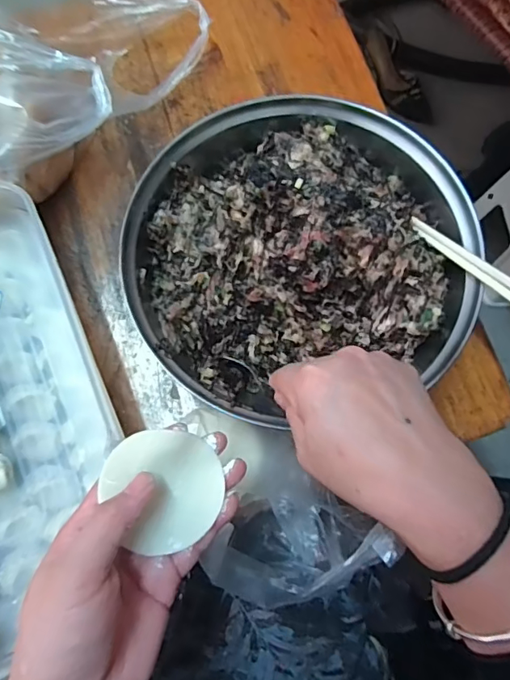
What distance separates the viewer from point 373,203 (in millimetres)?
398

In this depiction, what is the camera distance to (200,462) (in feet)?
0.977

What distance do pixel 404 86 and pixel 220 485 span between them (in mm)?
1088

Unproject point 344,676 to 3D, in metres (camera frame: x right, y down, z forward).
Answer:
(0.068, 0.255, 0.385)

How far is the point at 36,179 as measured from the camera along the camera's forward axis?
43.0 cm

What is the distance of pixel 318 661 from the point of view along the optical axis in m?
0.386

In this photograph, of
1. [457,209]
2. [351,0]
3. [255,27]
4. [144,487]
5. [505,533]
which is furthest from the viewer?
[351,0]

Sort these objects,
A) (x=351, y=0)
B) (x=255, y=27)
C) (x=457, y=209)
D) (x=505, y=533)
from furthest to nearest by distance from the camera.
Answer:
(x=351, y=0)
(x=255, y=27)
(x=457, y=209)
(x=505, y=533)

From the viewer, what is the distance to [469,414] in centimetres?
42.9

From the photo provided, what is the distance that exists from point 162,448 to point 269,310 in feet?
0.542

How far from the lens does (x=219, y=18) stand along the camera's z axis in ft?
1.740

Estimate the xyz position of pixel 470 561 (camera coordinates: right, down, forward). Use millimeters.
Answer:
(97, 99, 226)

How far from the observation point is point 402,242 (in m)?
0.395

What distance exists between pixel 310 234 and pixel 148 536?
9.91 inches

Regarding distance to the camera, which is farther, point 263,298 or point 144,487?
point 263,298

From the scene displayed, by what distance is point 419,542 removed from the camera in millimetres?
235

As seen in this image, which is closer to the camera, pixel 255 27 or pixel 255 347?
pixel 255 347

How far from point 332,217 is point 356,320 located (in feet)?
0.291

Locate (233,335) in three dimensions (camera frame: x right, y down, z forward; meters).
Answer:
(-0.018, -0.004, 0.416)

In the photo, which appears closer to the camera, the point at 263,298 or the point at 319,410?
the point at 319,410

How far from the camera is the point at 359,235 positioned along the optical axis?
1.304 feet

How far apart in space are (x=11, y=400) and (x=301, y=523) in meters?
0.247

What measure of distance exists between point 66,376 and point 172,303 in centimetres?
10.5
